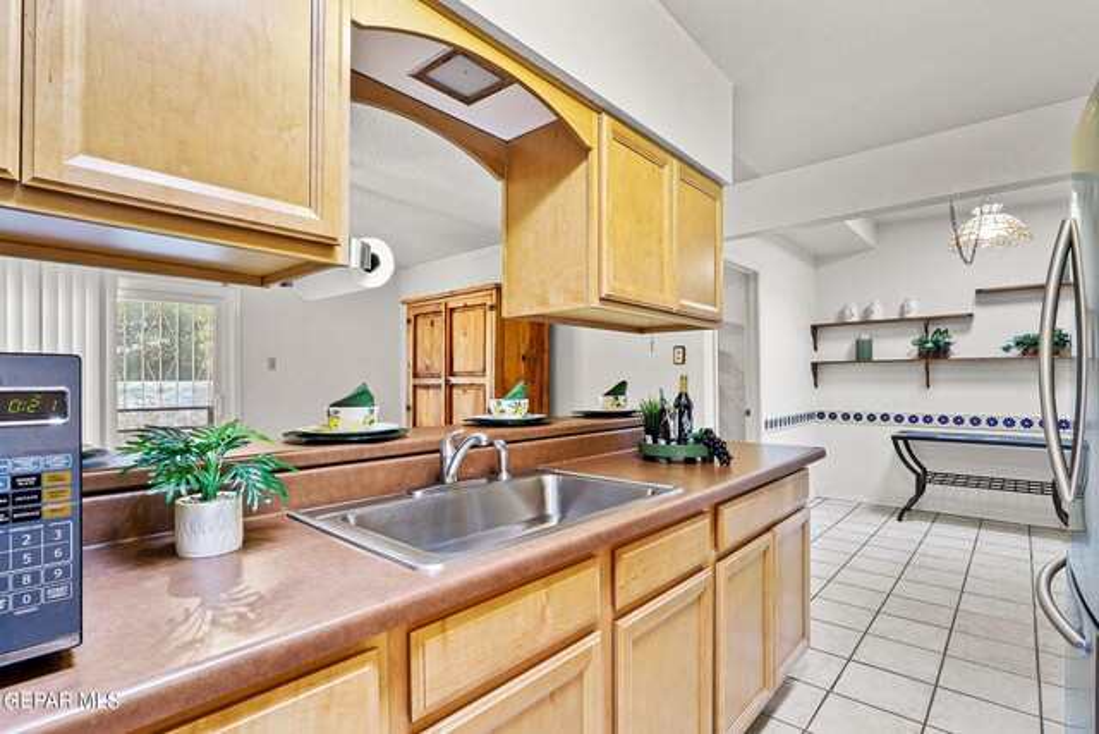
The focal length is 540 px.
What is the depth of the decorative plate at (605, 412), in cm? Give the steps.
Edges: (572, 414), (637, 413)
Actual size ≈ 29.2 cm
Apparent size = √((637 - 572)² + (414 - 413)²) = 65 px
Distance from the camera = focal length × actual size / apparent size = 540 × 29.2 / 65 = 242.6 cm
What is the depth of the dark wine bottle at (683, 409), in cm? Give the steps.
Edges: (682, 374), (682, 444)
Actual size ≈ 26.0 cm
Apparent size = 444 - 374 = 70 px
Distance from the camera = focal length × actual size / apparent size = 540 × 26.0 / 70 = 200.6 cm
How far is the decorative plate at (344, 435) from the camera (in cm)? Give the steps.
Edges: (282, 436), (406, 432)
Actual size ≈ 33.1 cm
Apparent size = √((406 - 282)² + (436 - 432)²) = 124 px
Distance from the camera = focal length × actual size / apparent size = 540 × 33.1 / 124 = 144.1 cm
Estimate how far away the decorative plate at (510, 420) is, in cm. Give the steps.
Edges: (462, 421), (548, 419)
Actual size ≈ 31.8 cm
Apparent size = √((548 - 462)² + (421 - 419)²) = 86 px
Distance from the camera = focal length × actual size / apparent size = 540 × 31.8 / 86 = 199.7 cm
